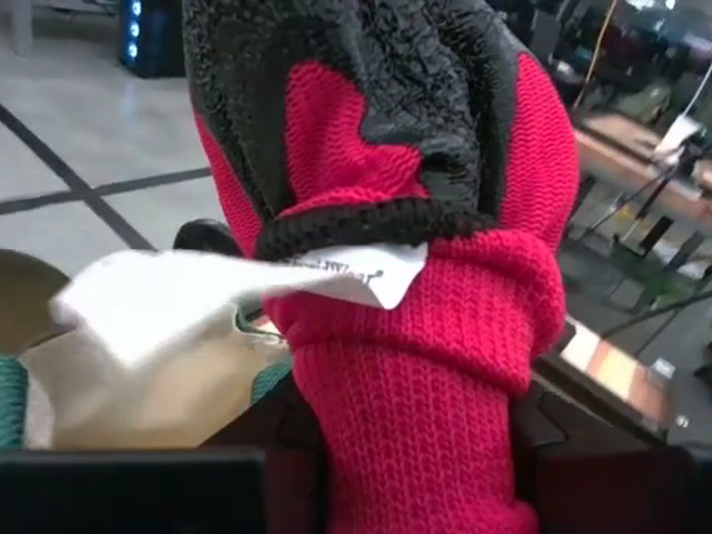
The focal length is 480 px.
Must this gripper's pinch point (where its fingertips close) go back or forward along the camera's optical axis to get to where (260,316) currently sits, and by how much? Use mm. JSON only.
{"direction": "forward", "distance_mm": 85}

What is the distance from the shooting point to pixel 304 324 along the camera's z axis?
0.231 ft

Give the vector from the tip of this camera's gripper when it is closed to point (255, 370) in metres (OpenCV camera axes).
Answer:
(-0.049, 0.021, 0.082)

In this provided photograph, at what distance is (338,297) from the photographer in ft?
0.224

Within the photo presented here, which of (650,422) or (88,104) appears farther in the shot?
(88,104)

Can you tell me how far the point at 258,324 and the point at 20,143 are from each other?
7.808 feet

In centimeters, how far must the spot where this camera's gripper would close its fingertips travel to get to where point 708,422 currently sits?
46.9

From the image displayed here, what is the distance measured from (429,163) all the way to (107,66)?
11.861 ft

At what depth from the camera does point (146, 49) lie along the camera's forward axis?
10.013ft

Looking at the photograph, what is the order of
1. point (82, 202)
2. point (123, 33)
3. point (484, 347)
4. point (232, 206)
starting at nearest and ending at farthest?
1. point (484, 347)
2. point (232, 206)
3. point (82, 202)
4. point (123, 33)

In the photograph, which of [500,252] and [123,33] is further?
[123,33]

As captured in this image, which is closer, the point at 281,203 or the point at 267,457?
the point at 267,457

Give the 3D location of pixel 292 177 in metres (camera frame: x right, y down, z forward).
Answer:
(-0.011, -0.015, 0.080)

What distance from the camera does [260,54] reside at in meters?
0.079

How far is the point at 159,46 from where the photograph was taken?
309.6 cm

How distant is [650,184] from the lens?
4.626 ft

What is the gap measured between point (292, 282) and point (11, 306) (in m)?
0.162

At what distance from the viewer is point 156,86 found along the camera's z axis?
9.960ft

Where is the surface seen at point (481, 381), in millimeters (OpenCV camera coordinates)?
(17, 16, 65)

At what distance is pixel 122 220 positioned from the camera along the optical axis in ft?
5.963

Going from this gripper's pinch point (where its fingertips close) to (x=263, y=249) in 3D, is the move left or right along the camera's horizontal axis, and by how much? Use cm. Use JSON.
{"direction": "left", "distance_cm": 2.4}

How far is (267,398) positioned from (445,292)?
0.031 meters

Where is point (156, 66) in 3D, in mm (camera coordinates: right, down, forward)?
(-1322, -1330, 3159)

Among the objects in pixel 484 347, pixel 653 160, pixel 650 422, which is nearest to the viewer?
pixel 484 347

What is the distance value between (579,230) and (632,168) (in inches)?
52.43

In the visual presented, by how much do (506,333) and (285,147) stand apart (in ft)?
0.150

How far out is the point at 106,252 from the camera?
164.7 cm
